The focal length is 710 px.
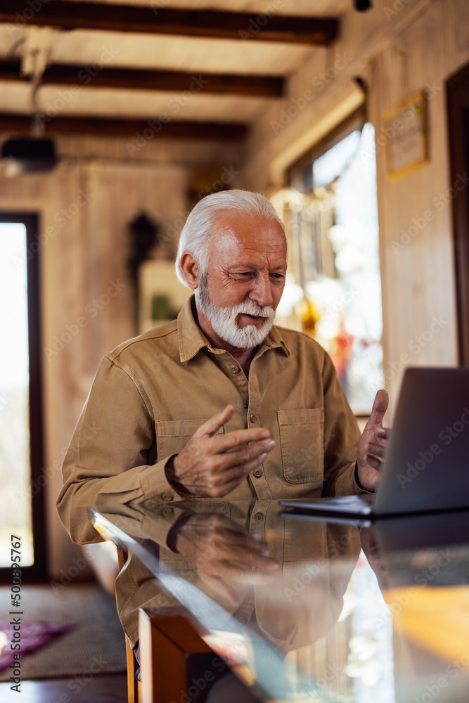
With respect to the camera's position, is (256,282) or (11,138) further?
(11,138)

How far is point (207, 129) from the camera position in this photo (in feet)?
18.0

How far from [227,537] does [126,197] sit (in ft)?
16.2

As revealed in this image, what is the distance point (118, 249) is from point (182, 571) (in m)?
4.95

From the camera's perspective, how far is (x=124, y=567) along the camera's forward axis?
1101 millimetres

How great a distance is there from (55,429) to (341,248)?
2.70m

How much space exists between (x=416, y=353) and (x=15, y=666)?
221 centimetres

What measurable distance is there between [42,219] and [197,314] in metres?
3.94

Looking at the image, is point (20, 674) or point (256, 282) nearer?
point (256, 282)

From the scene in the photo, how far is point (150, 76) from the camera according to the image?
14.8 ft

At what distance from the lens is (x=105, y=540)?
129 cm

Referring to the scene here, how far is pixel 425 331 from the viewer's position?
3025 mm

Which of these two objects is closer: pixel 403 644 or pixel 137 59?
pixel 403 644

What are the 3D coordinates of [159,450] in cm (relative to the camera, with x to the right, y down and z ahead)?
(-18, 23, 169)

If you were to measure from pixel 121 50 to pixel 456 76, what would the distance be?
2.27 meters

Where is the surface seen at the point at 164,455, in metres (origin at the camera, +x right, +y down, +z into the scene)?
(-0.17, 0.24, 1.68)

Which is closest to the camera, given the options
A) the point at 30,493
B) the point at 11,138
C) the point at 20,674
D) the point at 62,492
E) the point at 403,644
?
the point at 403,644

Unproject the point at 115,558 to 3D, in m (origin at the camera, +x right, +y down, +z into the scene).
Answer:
(-0.62, 1.08, 3.72)

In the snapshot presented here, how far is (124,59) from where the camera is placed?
4391mm

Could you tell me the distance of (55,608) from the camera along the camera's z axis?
4543 mm

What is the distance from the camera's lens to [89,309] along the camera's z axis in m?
5.52

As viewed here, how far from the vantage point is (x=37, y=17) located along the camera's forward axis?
357cm

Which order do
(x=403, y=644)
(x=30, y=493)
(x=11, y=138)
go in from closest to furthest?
(x=403, y=644), (x=11, y=138), (x=30, y=493)
